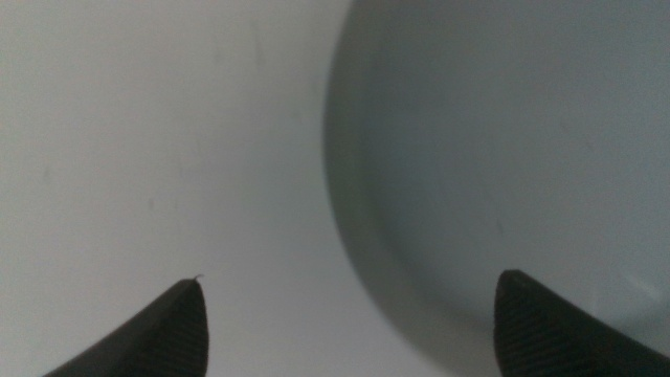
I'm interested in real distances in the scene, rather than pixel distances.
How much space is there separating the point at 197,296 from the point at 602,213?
151 mm

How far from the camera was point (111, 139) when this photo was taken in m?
0.168

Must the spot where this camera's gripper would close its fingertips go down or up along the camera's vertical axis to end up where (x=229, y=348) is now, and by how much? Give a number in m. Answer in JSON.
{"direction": "down", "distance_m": 0.032}

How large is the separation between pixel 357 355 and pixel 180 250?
7.9 centimetres

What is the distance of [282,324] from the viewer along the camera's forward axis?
0.182m

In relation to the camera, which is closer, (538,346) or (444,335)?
(538,346)

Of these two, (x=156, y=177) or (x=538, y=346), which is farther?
(x=156, y=177)

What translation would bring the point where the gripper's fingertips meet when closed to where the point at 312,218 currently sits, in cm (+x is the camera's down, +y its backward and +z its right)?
(-1.8, -5.8, -1.4)

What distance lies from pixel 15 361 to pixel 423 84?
18.4 cm

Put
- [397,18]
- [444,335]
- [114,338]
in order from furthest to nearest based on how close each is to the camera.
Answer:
[444,335] > [397,18] > [114,338]

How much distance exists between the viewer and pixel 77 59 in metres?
0.163

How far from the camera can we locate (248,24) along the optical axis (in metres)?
0.164

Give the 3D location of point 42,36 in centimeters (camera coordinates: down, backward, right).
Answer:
(-5.3, -16.1, -10.1)

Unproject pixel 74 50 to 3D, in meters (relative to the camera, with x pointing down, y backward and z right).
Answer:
(-0.048, -0.163, -0.091)

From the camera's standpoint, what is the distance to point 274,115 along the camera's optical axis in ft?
0.557

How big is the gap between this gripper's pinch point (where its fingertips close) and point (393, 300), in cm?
6.8

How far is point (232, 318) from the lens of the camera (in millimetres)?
181

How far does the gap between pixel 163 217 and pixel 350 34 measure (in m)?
0.094

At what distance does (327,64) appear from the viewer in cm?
16.8

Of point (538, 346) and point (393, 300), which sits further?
point (393, 300)

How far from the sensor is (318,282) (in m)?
0.181

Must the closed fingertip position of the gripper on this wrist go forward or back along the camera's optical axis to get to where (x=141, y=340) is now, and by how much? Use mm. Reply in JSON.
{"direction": "back", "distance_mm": 33}

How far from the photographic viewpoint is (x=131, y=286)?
17.7 centimetres

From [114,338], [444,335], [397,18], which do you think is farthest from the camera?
[444,335]

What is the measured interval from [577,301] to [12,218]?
21.4cm

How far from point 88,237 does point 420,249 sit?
0.122m

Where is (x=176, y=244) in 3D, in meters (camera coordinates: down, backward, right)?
(0.020, -0.175, -0.060)
